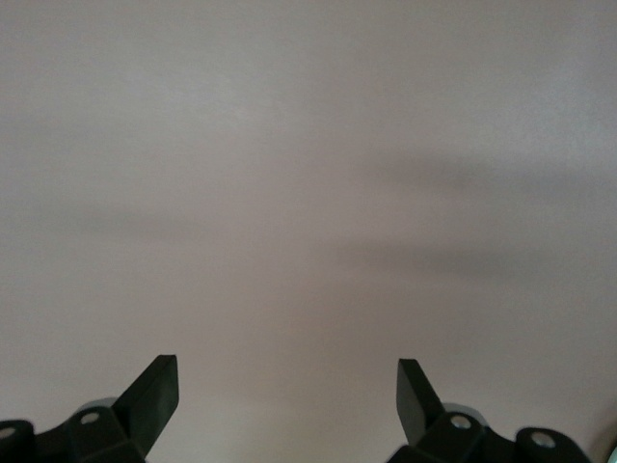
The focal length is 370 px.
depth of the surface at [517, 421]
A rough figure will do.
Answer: The distance from the camera to the surface at [517, 421] is 46 centimeters.
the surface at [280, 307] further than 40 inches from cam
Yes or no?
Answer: No
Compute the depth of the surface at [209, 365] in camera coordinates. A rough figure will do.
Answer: The camera sees the surface at [209, 365] at a depth of 47 centimeters.
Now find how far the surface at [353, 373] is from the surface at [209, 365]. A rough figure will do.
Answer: The distance separating the surface at [209, 365] and the surface at [353, 373] is roughly 18 centimeters.
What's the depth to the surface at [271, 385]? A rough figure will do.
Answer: Relative to the camera, the surface at [271, 385] sits at a depth of 47 centimeters.
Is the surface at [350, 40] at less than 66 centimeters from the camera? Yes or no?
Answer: Yes
